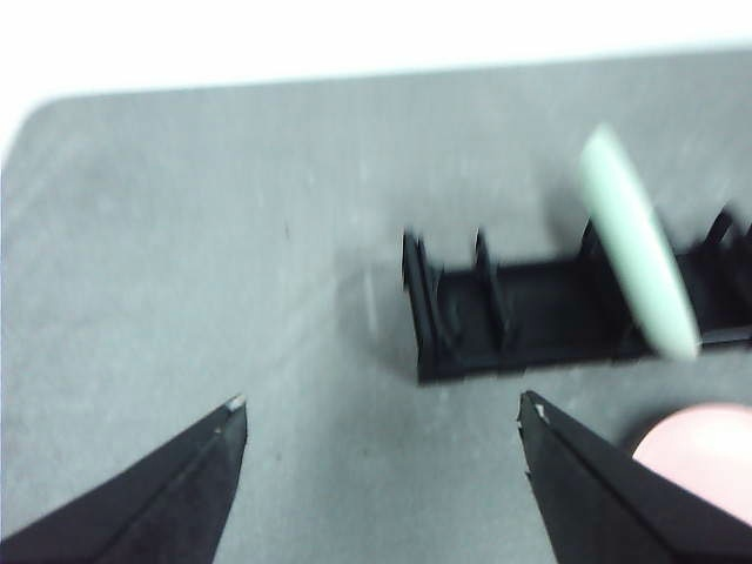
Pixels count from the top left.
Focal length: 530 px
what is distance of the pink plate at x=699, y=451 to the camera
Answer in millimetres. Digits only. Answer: 440
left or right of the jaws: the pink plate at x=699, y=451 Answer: right
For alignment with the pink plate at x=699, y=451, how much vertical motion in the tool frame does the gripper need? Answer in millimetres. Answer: down: 213
